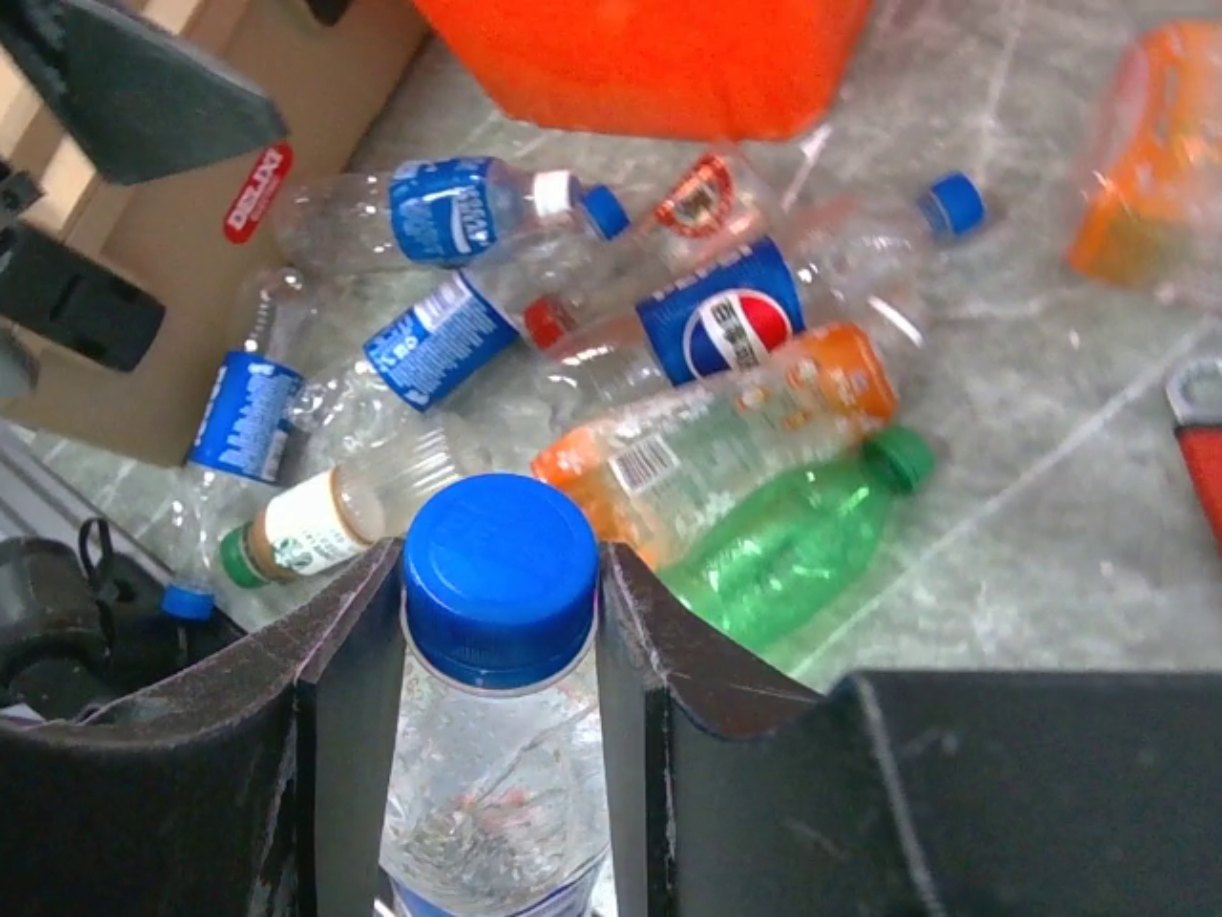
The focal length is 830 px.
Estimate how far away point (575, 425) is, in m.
0.427
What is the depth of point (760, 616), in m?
0.358
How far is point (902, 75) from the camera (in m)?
0.467
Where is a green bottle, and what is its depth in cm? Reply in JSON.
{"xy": [789, 545], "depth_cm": 36.0}
